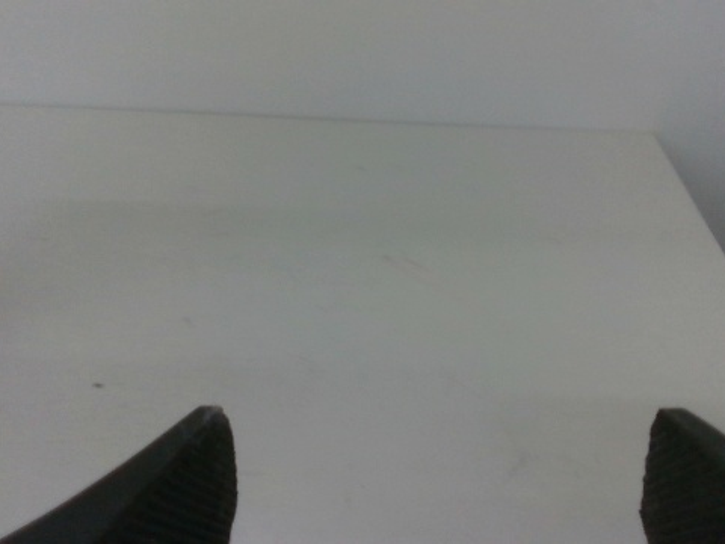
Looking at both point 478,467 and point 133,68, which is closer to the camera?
point 478,467

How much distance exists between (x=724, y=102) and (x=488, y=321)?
36.4 cm

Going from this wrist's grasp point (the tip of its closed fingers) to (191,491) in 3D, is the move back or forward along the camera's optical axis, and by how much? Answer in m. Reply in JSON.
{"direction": "back", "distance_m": 0.021}

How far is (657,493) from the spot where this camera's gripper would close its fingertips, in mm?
36

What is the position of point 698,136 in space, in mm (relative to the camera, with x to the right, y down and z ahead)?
(307, -124, 613)

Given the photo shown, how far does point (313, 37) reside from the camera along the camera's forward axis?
1.928 feet

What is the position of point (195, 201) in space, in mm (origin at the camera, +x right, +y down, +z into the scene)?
(-121, -51, 505)

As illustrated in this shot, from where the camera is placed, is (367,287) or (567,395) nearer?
(567,395)

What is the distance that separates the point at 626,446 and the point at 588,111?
37.7 centimetres

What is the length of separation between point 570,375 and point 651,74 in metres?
0.350

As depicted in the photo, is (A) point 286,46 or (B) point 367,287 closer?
(B) point 367,287

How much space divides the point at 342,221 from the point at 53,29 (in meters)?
0.328

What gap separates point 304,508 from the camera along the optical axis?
0.955 ft

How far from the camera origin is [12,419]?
13.20 inches

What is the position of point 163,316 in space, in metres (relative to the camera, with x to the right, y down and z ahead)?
(-0.113, 0.026, 0.398)

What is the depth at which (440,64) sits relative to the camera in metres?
0.592

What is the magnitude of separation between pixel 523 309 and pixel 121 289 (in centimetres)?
24.1

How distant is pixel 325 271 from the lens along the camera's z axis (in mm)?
434

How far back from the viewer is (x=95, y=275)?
16.95 inches

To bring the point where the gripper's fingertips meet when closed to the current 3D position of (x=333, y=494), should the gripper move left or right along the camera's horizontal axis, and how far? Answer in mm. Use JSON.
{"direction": "left", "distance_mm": 26}

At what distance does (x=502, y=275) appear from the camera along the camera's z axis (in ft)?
1.405

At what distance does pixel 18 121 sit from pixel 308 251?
1.104ft

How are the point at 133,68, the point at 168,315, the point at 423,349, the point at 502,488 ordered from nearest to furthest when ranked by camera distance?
the point at 502,488
the point at 423,349
the point at 168,315
the point at 133,68

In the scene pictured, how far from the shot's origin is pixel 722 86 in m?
0.584

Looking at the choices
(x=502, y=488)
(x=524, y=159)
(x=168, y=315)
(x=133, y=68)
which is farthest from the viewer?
(x=133, y=68)

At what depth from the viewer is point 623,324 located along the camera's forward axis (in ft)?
1.277

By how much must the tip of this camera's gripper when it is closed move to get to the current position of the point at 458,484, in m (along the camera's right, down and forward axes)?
(0.029, 0.061, 0.182)
